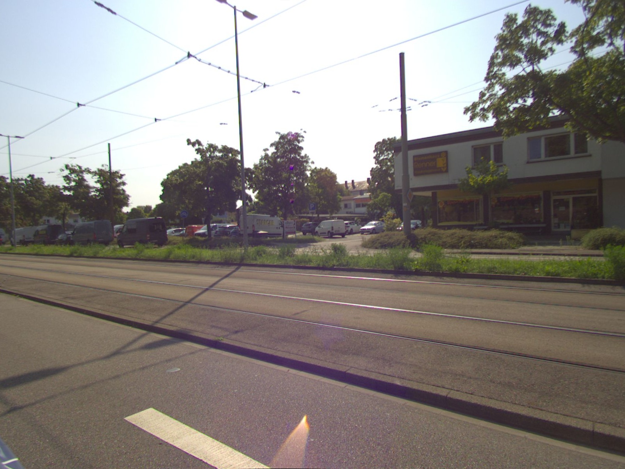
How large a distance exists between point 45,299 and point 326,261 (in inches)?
307

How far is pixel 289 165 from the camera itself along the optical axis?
3509 centimetres

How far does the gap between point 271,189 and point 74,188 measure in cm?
2558

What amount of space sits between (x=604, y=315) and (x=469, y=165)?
2218 centimetres

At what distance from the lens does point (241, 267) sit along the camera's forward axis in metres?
14.0

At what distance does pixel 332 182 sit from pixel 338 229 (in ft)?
63.2

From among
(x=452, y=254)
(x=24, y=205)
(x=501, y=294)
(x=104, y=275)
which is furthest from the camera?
(x=24, y=205)

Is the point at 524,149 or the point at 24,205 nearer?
the point at 524,149

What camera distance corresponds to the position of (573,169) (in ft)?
76.2

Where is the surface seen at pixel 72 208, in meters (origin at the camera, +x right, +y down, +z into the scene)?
(-27.62, -2.90, 43.01)

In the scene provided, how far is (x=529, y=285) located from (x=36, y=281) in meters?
14.3

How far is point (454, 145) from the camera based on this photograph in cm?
2685

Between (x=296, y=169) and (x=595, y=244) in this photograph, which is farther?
(x=296, y=169)

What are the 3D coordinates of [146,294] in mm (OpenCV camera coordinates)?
(-3919, 1380, 8947)

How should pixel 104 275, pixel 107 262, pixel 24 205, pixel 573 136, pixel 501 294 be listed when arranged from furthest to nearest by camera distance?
1. pixel 24 205
2. pixel 573 136
3. pixel 107 262
4. pixel 104 275
5. pixel 501 294

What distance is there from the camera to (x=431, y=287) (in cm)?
864

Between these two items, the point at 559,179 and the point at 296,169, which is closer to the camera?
the point at 559,179

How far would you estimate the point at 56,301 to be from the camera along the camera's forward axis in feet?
27.1

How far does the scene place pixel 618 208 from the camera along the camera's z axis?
23.6 m

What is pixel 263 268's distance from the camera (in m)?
13.5

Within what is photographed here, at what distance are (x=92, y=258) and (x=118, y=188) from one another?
2426 centimetres

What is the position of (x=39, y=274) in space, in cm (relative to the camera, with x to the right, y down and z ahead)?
(-1071, 153, 1464)

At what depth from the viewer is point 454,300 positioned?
7100mm
